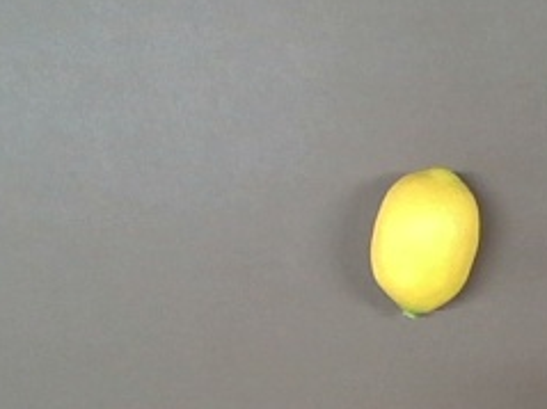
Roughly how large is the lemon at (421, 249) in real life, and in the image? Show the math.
True span ≈ 8.6 cm
Edges: (402, 308), (448, 169)
Span in pixels = √((448 - 402)² + (308 - 169)²) = 146 px
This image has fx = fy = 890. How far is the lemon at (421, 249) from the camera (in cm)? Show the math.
Depth = focal length · true span / span in pixels = 890 · 8.6 / 146 = 52.4 cm
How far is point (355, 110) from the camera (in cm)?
55.2
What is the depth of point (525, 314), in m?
0.57
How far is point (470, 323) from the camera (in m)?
0.57
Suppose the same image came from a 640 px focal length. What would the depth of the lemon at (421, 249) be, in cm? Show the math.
Depth = focal length · true span / span in pixels = 640 · 8.6 / 146 = 37.7 cm
